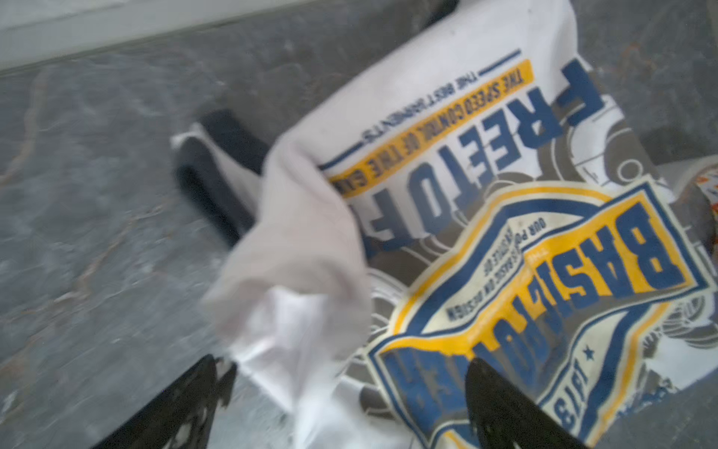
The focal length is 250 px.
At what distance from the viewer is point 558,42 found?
0.426 ft

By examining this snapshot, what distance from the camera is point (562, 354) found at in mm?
133

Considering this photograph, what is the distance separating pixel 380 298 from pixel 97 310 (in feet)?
0.489

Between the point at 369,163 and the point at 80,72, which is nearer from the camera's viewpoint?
the point at 369,163

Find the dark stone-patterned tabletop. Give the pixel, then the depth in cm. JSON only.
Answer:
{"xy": [97, 194], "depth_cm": 13.3}

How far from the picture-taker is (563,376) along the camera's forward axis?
129 millimetres

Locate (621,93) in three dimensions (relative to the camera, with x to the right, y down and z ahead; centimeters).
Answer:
(18.9, -8.3, 17.1)

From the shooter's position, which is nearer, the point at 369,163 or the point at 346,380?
the point at 369,163

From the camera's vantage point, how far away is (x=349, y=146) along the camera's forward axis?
10.0cm

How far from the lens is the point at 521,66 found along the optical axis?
130 millimetres

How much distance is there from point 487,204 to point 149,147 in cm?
17.8

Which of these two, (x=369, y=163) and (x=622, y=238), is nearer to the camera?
(x=369, y=163)

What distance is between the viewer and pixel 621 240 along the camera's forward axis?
0.434ft

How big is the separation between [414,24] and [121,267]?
0.212 m

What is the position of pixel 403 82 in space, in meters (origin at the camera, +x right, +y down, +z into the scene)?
(0.026, -0.058, 0.110)

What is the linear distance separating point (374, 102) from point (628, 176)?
138mm

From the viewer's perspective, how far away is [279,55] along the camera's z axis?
143 mm

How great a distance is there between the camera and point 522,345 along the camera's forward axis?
0.125 metres
